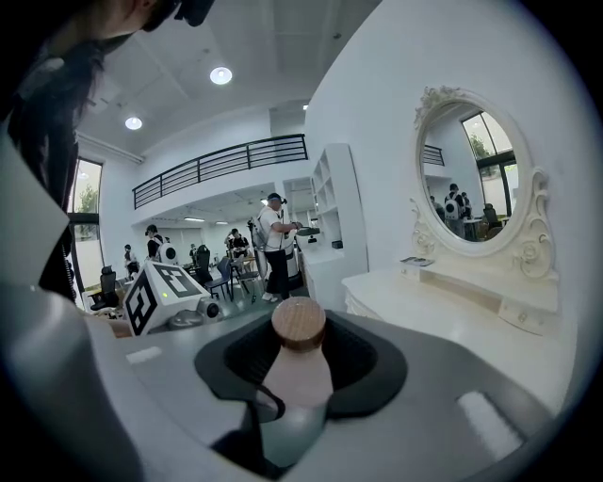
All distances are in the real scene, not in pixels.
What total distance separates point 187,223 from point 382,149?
6.599 meters

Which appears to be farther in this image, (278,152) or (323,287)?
(278,152)

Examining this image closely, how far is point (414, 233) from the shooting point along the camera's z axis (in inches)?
26.17

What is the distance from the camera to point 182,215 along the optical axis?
4.380 m

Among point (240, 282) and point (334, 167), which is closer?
point (334, 167)

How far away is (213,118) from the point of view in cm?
328.6

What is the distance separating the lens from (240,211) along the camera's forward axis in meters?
4.837

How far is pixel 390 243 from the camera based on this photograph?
37.43 inches

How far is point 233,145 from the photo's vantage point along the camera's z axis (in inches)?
135.59

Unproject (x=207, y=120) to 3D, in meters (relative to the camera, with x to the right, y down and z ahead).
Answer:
(-3.027, -3.824, 3.275)

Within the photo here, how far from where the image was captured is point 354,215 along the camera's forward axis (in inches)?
52.01

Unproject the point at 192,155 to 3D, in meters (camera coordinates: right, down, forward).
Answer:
(-3.371, -2.567, 3.390)

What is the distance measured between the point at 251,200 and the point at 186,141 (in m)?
3.038

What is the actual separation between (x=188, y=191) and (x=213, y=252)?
8.748 ft

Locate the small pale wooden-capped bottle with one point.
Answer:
(300, 372)

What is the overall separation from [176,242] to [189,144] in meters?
3.945

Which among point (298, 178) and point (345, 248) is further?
point (298, 178)

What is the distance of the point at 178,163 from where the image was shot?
11.078ft
